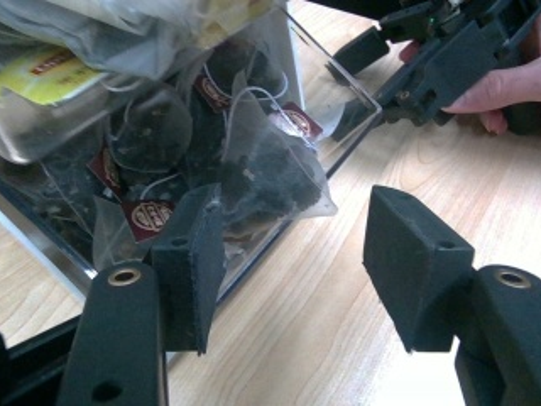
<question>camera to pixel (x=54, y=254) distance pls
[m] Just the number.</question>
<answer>0.109</answer>
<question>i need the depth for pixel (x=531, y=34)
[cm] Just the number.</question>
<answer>21.7</answer>
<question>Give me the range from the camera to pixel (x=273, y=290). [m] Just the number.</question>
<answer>0.193</answer>
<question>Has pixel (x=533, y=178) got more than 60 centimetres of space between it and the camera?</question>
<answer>No</answer>
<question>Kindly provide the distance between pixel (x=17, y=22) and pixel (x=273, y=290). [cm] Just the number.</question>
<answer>15.5</answer>
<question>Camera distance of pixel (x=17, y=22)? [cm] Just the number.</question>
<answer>7.1</answer>
